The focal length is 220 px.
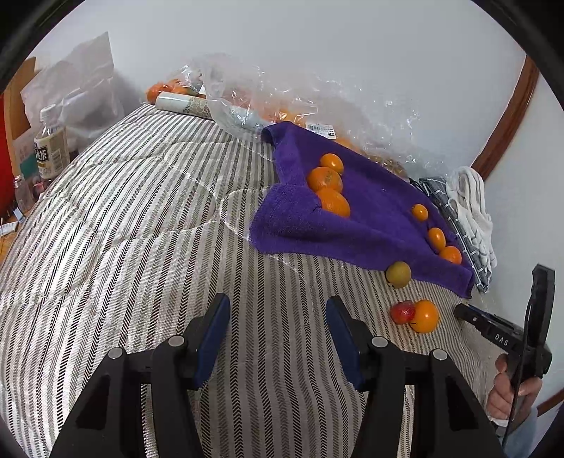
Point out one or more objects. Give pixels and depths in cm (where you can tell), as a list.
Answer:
- orange (425,316): 15.8 cm
- bottle (50,148)
- green fruit (398,275): 18.5 cm

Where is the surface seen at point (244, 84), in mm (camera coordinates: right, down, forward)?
(-55, -256, 276)

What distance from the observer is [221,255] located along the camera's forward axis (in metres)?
0.14

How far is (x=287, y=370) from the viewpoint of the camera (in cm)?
10.9

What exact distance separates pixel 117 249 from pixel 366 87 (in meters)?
0.50

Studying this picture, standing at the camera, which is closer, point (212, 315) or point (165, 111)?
point (212, 315)

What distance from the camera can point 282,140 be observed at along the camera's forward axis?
250 millimetres

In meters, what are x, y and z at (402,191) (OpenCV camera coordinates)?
(0.238, -0.102, 0.360)

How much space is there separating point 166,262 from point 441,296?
315 mm

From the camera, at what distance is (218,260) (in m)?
0.14

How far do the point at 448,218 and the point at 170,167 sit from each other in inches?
21.54

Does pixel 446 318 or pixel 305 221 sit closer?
pixel 305 221

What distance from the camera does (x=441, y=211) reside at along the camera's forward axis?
1.364 feet

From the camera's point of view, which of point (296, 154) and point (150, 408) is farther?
point (296, 154)

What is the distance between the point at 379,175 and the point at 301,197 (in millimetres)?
268

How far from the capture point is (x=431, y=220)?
345 millimetres

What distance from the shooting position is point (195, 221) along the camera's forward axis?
15.2 cm

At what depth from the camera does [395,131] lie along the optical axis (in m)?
0.38
